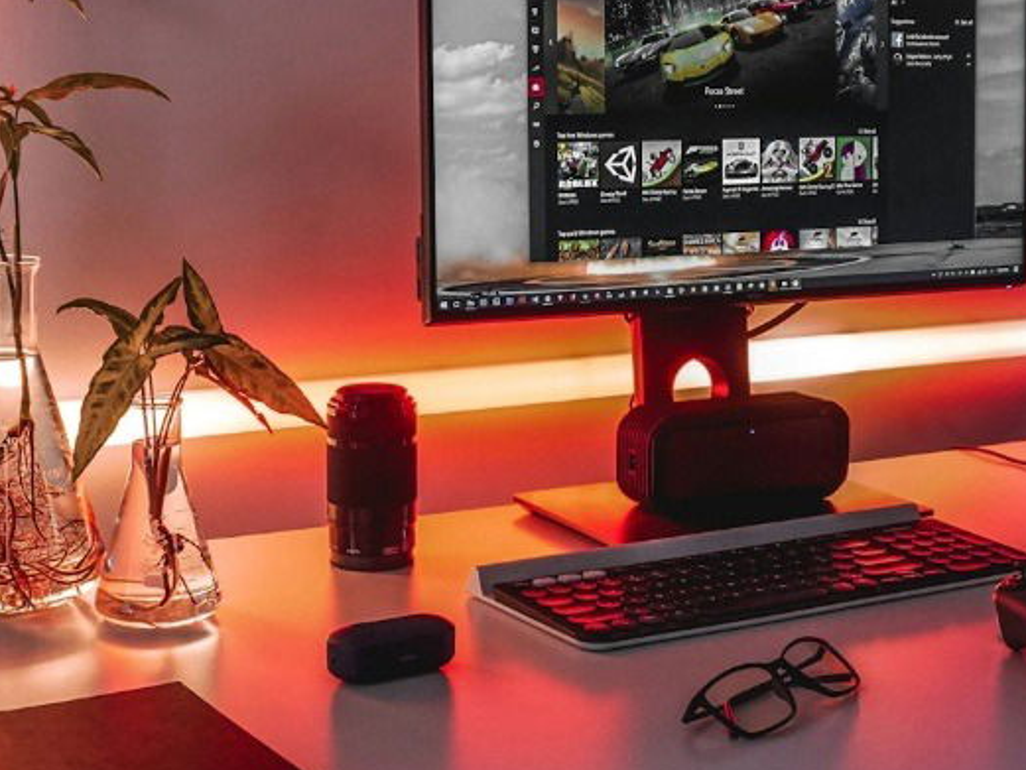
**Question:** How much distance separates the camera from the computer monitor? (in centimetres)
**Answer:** About 202 cm from the camera.

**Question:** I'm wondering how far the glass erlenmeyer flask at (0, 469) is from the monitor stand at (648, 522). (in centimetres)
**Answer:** Roughly 50 cm.

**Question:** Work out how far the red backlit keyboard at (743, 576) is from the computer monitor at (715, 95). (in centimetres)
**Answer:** 41 cm

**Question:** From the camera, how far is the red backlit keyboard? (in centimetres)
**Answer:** Looks like 182 cm.

